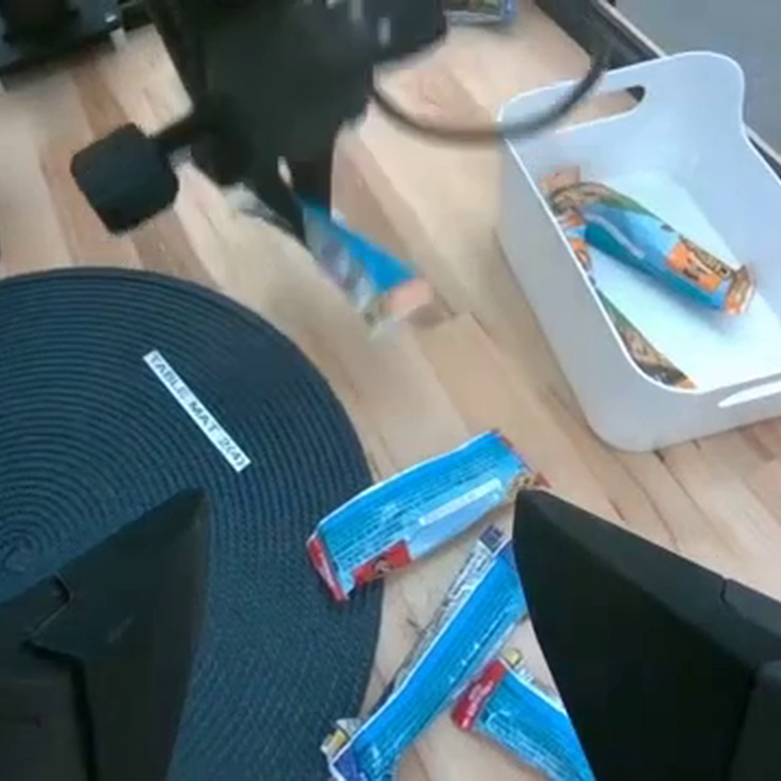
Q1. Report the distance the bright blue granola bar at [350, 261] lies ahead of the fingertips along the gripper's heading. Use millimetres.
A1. 261

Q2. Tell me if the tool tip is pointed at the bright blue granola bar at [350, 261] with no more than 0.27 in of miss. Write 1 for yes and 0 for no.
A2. 0

